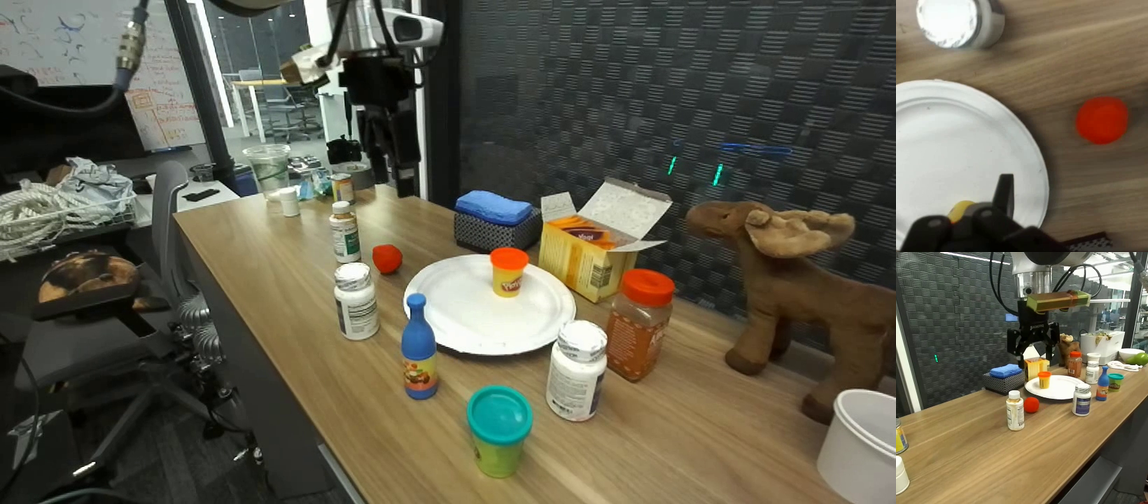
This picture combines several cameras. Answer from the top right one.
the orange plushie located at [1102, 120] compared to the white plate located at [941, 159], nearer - The orange plushie.
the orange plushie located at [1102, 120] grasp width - 4.4 cm.
